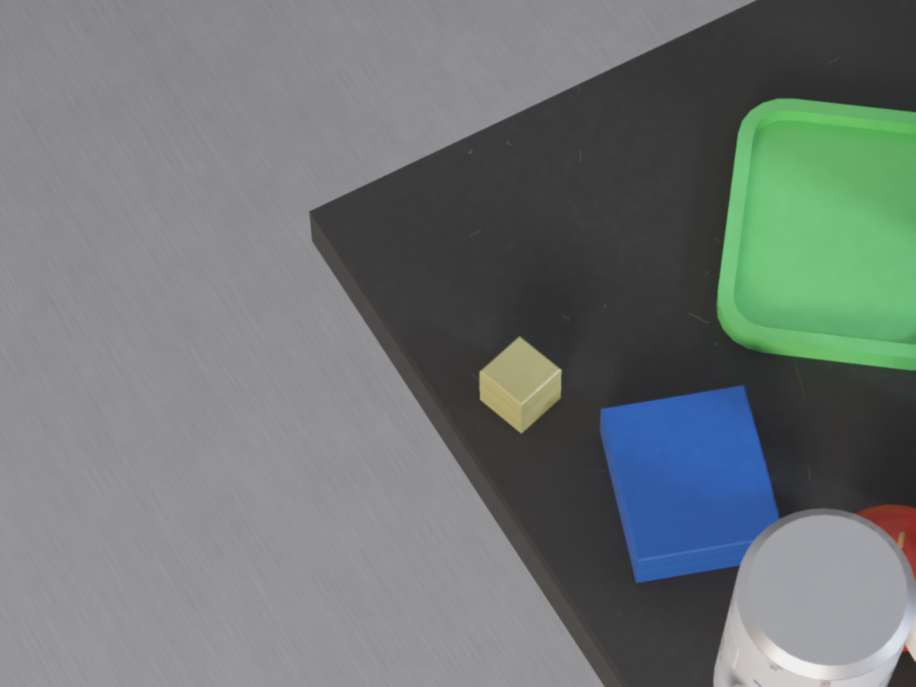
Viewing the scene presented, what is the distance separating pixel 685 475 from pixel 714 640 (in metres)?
0.08

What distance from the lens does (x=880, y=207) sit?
153.4 centimetres

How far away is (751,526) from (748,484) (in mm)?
21

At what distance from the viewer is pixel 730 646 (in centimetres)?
120.1

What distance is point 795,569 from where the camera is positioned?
116.5 centimetres

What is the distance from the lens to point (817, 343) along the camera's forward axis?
4.872 ft

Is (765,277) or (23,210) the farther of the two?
(23,210)

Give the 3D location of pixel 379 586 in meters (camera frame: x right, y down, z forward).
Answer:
(-0.060, 0.185, 2.430)

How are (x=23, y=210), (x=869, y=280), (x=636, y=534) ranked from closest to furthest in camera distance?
1. (x=636, y=534)
2. (x=869, y=280)
3. (x=23, y=210)

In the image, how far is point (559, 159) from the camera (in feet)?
5.10

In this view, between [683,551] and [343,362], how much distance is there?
1140 millimetres

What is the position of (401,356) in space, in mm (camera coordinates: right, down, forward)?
(-26, 6, 1505)

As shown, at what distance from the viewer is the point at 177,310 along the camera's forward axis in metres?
2.56

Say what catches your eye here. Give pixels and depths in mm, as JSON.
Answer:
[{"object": "can", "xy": [817, 605], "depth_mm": 1159}, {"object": "block", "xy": [520, 384], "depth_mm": 1457}]

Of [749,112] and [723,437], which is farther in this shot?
[749,112]

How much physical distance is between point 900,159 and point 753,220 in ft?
0.27

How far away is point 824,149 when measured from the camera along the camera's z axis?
1.55 m

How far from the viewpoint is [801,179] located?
1.54 metres
